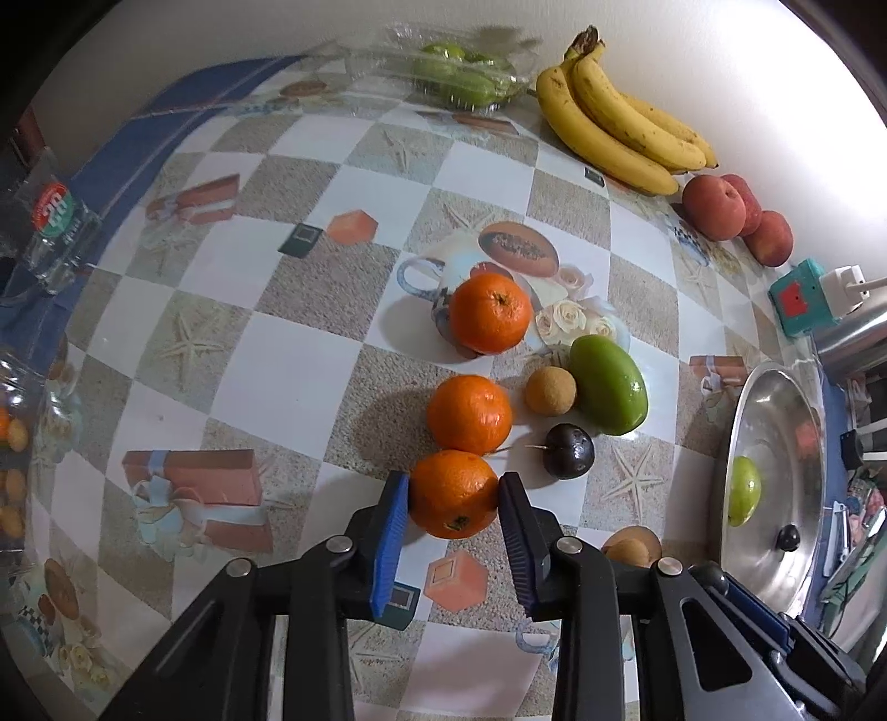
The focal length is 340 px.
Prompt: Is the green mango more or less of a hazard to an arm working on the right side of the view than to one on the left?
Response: More

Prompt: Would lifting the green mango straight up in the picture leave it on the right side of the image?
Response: Yes

